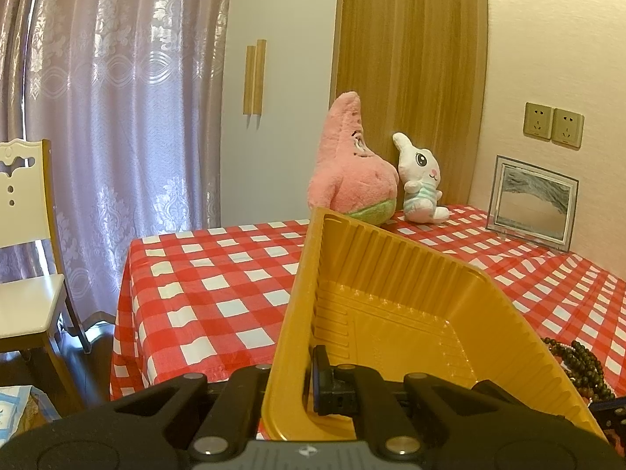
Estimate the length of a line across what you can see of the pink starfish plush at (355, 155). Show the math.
Actual span ≈ 12.6 cm
Opposite edges: (319, 146), (392, 165)
Span in the image = sqrt((392 - 319)^2 + (165 - 146)^2) = 75 px
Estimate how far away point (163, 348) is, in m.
0.259
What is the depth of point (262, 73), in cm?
76.2
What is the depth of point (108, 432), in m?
0.056
